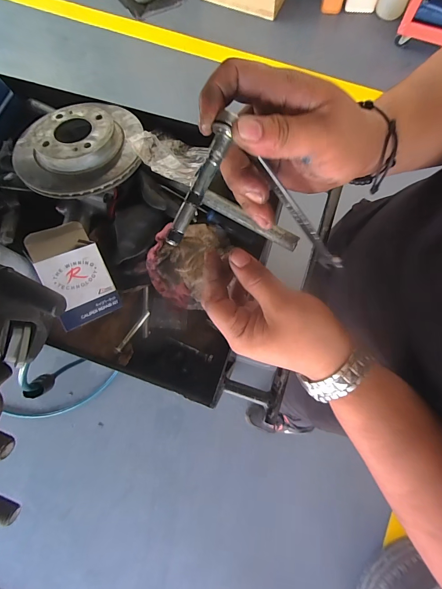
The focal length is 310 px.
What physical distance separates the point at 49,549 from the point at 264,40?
243.4cm

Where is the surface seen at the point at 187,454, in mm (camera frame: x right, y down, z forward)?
(-140, 662, 1321)

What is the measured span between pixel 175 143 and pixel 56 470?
4.196ft

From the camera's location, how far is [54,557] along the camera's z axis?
117.2 centimetres

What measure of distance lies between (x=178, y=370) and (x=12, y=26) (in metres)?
2.18

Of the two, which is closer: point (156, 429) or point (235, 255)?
point (235, 255)

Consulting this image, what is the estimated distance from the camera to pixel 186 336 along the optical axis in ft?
1.72

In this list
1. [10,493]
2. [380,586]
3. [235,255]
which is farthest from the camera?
[10,493]

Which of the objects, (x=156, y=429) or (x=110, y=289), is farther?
(x=156, y=429)

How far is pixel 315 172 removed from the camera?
0.664ft

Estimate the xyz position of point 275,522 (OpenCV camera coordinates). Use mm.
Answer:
(212, 873, 1230)

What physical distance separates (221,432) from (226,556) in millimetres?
430

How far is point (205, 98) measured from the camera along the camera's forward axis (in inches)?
7.08

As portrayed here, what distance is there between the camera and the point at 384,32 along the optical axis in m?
1.50

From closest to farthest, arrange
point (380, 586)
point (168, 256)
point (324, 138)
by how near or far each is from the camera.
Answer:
point (324, 138) → point (168, 256) → point (380, 586)

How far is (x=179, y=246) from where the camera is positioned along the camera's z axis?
0.52 metres

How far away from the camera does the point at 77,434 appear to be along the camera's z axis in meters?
1.26

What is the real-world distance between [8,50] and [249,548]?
247.7 centimetres

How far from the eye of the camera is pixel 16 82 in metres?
0.59

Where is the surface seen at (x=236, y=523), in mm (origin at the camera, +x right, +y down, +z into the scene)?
(61, 884, 1244)

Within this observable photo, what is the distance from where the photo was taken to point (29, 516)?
117.7 cm

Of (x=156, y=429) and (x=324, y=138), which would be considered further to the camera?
(x=156, y=429)

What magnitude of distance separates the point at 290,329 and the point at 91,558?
4.721 ft
